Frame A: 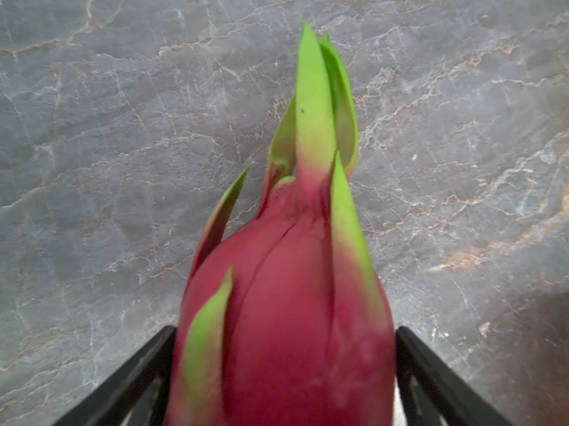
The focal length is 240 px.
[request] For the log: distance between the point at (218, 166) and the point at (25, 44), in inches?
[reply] 5.7 inches
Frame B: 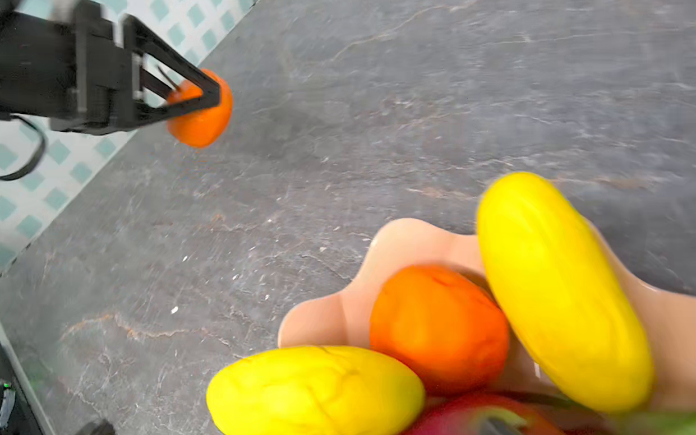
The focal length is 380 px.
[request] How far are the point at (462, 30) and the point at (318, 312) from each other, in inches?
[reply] 15.3 inches
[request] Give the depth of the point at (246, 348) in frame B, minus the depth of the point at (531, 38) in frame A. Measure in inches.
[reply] 6.5 inches
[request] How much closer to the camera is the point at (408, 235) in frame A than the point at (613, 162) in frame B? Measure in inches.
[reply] 7.2 inches
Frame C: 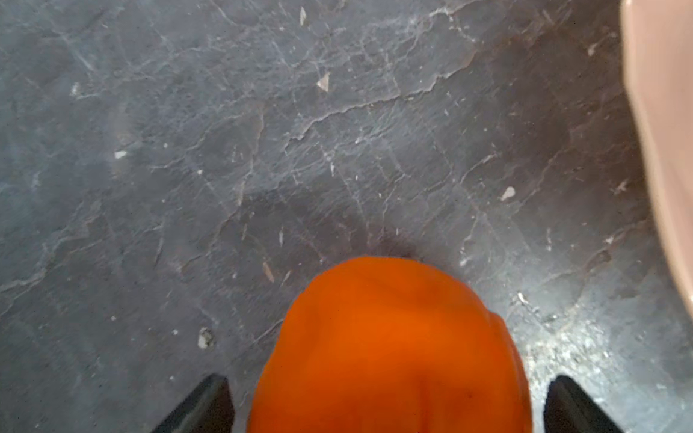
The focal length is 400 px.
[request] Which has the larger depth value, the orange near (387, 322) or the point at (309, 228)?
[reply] the point at (309, 228)
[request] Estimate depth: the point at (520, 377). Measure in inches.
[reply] 3.7 inches
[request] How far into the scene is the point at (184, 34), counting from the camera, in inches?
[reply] 5.8 inches
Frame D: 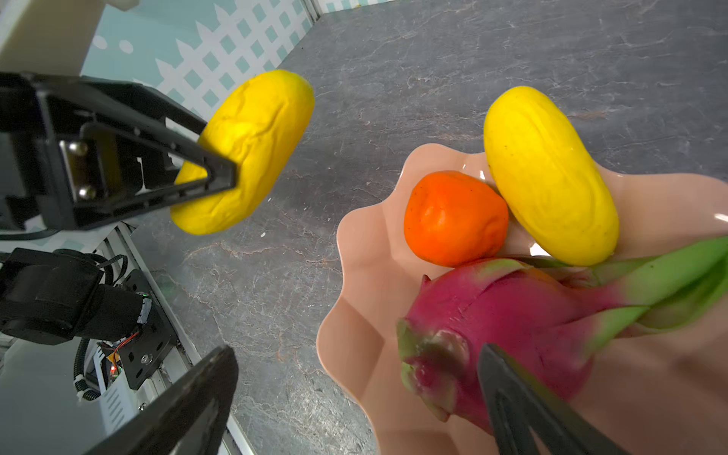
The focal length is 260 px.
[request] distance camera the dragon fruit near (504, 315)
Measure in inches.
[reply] 5.2 inches
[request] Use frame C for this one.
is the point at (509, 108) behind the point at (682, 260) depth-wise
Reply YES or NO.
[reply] YES
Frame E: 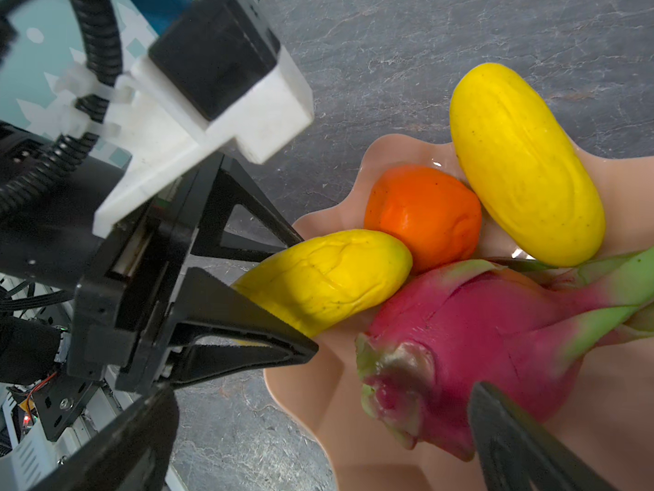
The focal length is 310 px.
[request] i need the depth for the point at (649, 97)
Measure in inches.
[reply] 9.6 inches
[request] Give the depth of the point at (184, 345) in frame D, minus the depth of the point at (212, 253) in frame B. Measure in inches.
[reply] -2.8 inches
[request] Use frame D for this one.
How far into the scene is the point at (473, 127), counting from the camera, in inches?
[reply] 12.4 inches
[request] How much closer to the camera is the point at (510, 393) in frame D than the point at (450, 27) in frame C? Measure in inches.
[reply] 2.5 inches
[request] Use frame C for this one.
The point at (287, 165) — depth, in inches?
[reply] 5.8 inches
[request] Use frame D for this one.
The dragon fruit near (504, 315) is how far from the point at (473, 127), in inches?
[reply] 9.7 inches
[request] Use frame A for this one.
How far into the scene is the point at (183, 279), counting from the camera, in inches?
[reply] 5.7 inches
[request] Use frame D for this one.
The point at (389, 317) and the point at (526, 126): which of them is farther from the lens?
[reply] the point at (389, 317)
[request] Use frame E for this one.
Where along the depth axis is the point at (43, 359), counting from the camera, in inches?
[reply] 13.6 inches
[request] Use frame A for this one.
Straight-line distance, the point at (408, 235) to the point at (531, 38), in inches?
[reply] 6.0 inches
